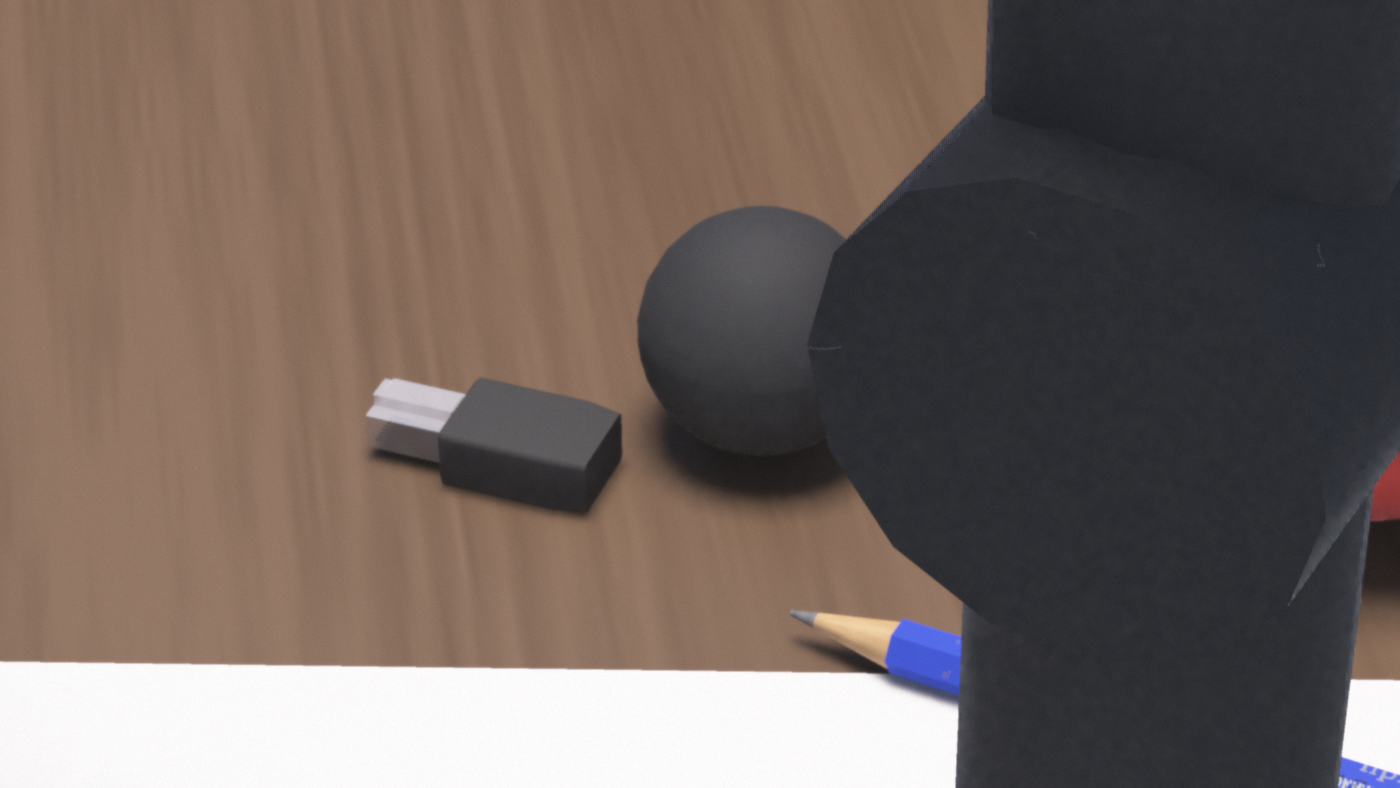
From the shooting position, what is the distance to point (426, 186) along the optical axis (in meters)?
0.765

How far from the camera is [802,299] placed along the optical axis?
67.0cm

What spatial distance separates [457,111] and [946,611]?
17.7 centimetres

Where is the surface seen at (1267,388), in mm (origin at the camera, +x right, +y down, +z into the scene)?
(58, -1, 414)

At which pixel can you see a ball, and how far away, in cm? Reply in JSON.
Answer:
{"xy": [739, 328], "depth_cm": 66.9}

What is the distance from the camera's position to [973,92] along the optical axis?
0.791 m

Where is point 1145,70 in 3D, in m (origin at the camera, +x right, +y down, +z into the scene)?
(0.046, -0.033, 0.413)

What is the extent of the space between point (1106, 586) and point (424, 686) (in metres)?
0.227

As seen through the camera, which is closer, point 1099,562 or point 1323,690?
point 1099,562

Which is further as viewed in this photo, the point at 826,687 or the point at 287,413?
the point at 287,413

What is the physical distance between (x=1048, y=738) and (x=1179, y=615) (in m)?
0.040

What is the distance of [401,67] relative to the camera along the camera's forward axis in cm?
80.0

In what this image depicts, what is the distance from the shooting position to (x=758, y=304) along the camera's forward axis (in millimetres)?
669

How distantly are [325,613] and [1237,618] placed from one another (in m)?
0.260

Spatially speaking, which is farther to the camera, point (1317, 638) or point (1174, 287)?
point (1317, 638)

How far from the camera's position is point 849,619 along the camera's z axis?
64.9 centimetres

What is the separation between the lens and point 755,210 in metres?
0.683

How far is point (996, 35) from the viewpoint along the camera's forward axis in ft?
1.408
